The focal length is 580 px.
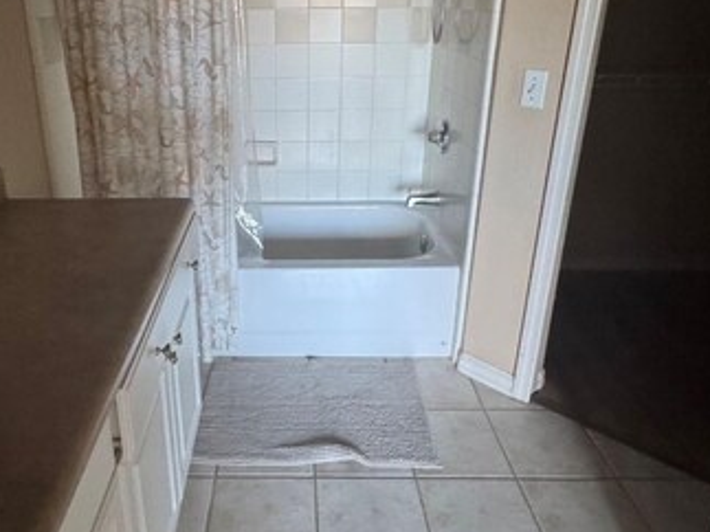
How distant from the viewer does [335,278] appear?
220 centimetres

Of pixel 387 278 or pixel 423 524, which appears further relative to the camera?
pixel 387 278

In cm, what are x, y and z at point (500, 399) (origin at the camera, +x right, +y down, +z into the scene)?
(50, 46, 225)

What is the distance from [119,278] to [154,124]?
0.89 meters

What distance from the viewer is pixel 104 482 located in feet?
2.90

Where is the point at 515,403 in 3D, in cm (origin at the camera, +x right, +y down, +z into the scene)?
(55, 47, 224)

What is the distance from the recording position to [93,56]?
172cm

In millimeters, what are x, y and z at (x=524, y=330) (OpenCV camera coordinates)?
(563, 209, 2149)

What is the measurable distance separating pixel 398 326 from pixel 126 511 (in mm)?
1441

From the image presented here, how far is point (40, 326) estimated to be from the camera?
0.96m

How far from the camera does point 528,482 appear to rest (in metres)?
1.92

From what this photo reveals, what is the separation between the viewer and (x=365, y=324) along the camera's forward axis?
2320 mm

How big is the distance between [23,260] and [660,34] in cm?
261

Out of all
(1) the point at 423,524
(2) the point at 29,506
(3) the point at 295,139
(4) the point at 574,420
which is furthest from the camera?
(3) the point at 295,139

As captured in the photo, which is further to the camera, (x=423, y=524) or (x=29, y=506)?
(x=423, y=524)

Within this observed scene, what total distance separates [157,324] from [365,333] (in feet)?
4.11

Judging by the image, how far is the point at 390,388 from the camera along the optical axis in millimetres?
2236

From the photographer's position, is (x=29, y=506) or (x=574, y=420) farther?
(x=574, y=420)

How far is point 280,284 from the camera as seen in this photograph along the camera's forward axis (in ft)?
7.20

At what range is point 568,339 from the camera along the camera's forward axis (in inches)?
100

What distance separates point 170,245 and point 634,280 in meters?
2.44

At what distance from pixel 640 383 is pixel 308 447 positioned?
4.11 feet

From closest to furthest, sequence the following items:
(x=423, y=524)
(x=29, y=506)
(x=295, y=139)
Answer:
(x=29, y=506) → (x=423, y=524) → (x=295, y=139)
